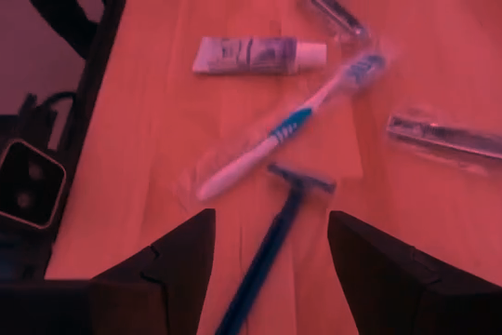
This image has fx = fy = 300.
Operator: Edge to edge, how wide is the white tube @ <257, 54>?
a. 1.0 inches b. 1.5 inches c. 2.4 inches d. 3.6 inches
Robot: a.
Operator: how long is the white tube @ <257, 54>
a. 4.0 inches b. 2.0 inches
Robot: a.
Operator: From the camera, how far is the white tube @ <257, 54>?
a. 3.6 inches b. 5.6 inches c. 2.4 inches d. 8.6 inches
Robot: d.
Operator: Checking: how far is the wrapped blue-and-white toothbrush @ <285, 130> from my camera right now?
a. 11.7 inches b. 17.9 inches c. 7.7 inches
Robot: c.
